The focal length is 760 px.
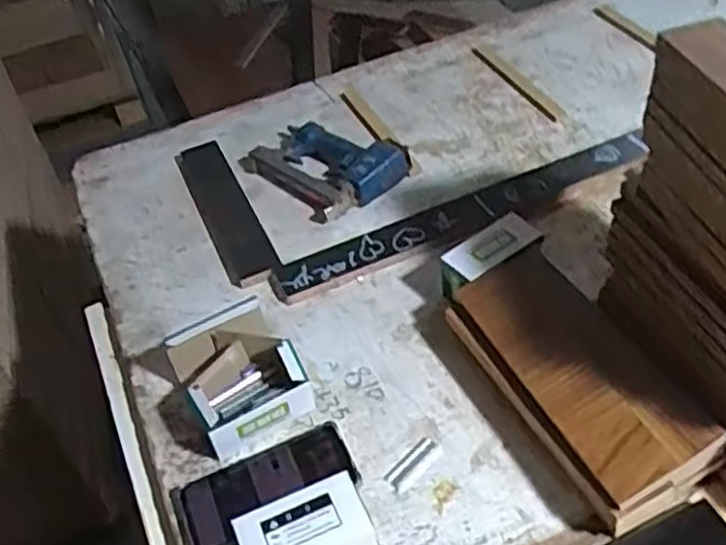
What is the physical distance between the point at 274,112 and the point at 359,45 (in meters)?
1.68

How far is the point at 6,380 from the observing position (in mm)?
1185

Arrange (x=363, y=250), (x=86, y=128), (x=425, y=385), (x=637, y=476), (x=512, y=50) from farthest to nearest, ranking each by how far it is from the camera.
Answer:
(x=86, y=128), (x=512, y=50), (x=363, y=250), (x=425, y=385), (x=637, y=476)

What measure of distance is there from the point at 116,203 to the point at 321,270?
0.34 m

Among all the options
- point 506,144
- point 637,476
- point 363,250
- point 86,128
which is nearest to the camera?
point 637,476

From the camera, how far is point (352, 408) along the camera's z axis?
77.8cm

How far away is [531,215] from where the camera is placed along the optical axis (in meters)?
0.96

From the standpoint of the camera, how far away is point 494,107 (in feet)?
3.75

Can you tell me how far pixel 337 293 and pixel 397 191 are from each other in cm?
19.2

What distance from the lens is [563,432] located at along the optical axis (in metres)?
0.68

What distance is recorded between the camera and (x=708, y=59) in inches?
23.84

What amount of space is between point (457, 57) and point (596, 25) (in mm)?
241

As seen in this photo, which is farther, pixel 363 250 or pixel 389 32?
pixel 389 32

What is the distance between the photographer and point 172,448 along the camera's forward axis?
30.39 inches

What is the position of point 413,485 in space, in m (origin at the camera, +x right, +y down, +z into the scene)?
(0.048, 0.201, 0.717)

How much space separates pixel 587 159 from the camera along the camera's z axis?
1023 millimetres

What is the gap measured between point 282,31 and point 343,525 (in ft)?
8.00

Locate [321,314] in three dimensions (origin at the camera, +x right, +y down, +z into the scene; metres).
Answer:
(-0.048, 0.049, 0.878)

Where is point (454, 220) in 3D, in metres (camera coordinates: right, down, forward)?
(0.114, -0.065, 0.953)

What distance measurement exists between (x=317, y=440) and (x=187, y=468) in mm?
133

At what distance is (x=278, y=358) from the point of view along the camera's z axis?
79.0 centimetres

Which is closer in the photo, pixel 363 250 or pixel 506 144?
pixel 363 250
